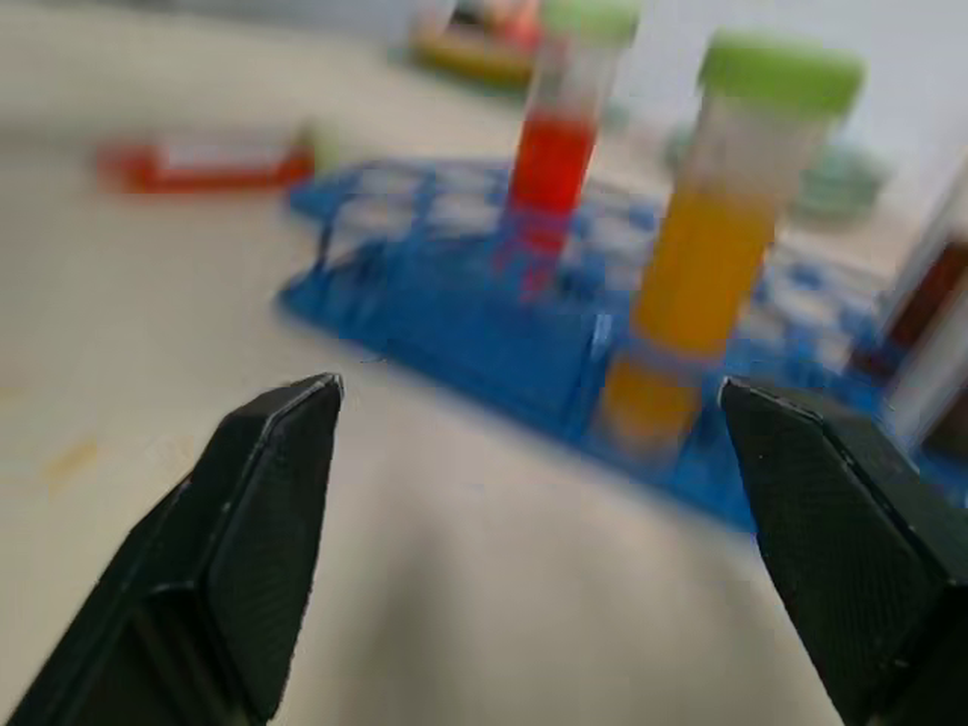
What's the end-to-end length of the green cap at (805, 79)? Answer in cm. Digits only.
3.1
